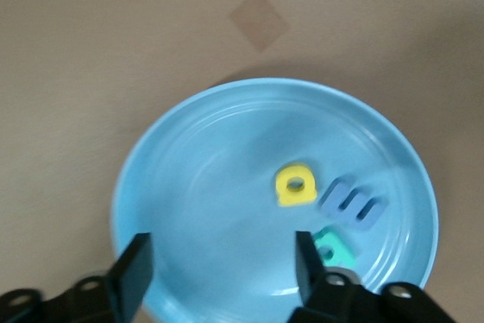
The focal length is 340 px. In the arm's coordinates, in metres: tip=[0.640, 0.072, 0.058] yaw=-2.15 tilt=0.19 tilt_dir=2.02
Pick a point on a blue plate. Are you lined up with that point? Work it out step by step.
Blue plate: pixel (195, 186)
Going straight down, the gripper lands at: (237, 193)
Gap right in the image ≈ -0.027 m
Gap up in the image ≈ 0.005 m
Image right, in the arm's axes = (cos(yaw), sin(yaw)) = (cos(-2.15), sin(-2.15)) = (-0.547, -0.837)
Image up, in the arm's axes = (-sin(yaw), cos(yaw)) = (0.837, -0.547)
Move = gap right * image right + gap up * image up = -0.027 * (-0.547, -0.837) + 0.005 * (0.837, -0.547) = (0.019, 0.020) m
New position = tip + move = (0.640, 0.072) + (0.019, 0.020) = (0.659, 0.092) m
Length of the move = sqrt(0.019^2 + 0.020^2) = 0.028 m
Lined up (within 0.02 m)? 0.028 >= 0.02, so no
